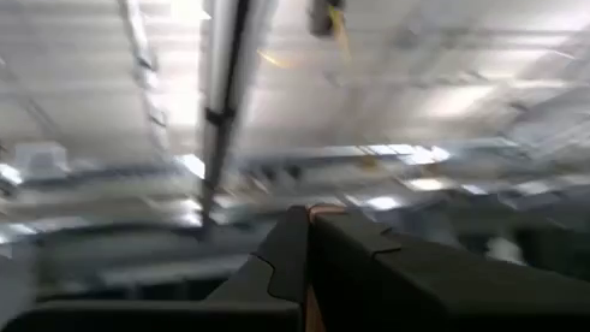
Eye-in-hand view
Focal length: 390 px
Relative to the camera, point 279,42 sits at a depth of 9.3 feet.
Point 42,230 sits 15.0 feet from the camera.
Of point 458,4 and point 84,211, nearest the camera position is point 458,4.
